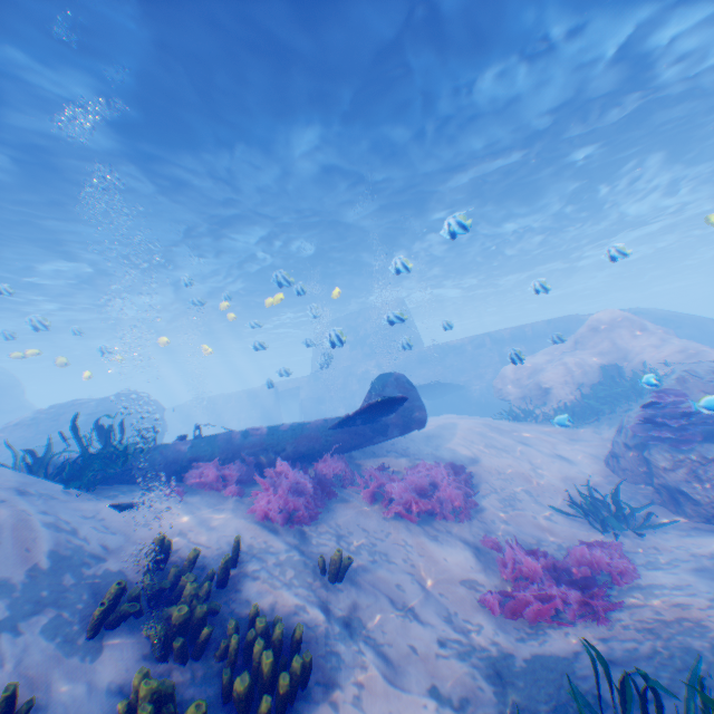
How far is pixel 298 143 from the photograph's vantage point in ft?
40.7

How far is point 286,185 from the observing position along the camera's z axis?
14727 millimetres

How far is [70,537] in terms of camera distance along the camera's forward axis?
16.3 ft

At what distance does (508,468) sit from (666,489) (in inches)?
138

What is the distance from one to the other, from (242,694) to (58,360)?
65.0ft

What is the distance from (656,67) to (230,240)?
18.1 m

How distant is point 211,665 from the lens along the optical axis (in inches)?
162

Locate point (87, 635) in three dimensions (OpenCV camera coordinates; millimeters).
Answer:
(-3001, 3100, 3977)

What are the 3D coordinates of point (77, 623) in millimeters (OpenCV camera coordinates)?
(-3162, 3010, 4039)

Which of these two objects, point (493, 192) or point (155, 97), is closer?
point (155, 97)

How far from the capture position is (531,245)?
27078 mm

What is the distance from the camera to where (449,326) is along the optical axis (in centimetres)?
1018

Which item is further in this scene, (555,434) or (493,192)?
(493,192)

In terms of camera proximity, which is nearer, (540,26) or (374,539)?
(374,539)

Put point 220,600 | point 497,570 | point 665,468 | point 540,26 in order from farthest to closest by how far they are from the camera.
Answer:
point 540,26 → point 665,468 → point 497,570 → point 220,600

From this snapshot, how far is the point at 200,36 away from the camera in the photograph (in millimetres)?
8406

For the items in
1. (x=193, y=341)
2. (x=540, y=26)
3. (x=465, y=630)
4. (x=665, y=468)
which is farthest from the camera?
(x=193, y=341)

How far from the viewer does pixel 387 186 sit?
15984 millimetres

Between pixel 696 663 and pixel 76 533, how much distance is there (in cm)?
727

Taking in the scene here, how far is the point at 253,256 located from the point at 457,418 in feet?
48.7

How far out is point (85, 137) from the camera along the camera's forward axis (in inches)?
424

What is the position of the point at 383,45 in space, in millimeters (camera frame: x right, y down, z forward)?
(685, -8148, 9328)

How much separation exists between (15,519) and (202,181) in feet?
41.5
